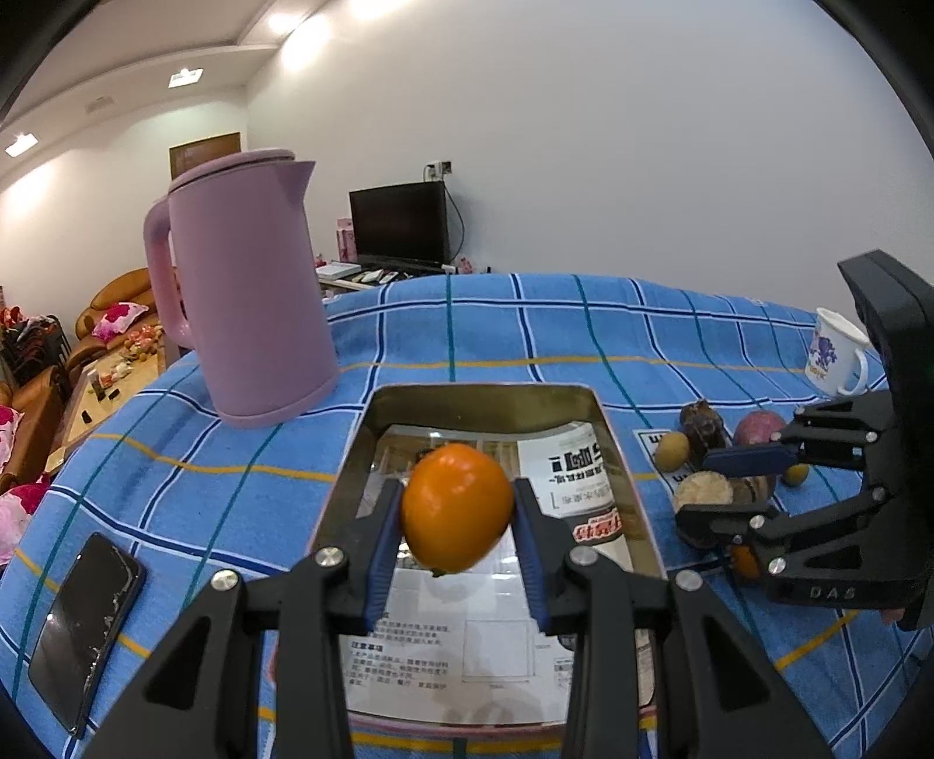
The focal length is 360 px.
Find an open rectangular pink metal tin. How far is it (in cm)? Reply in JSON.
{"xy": [602, 424], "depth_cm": 20.7}
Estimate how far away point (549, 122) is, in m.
1.140
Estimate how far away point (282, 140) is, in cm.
233.3
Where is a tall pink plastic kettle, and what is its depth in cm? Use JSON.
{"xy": [251, 286], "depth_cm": 23.2}
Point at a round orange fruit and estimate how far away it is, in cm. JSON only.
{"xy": [456, 507], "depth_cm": 9.7}
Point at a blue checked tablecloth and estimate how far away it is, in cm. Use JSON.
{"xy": [525, 326], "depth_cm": 36.8}
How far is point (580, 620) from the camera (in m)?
0.064
